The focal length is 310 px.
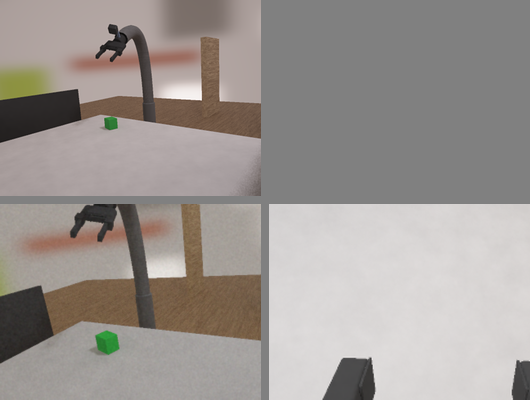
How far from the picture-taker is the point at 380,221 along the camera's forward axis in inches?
24.64

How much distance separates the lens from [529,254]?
0.652 m

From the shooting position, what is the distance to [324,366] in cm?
45.4

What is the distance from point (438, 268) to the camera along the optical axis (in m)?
0.587

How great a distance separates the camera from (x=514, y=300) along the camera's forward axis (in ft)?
1.889

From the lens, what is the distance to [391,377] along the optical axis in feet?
1.503

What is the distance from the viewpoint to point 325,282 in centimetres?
53.0
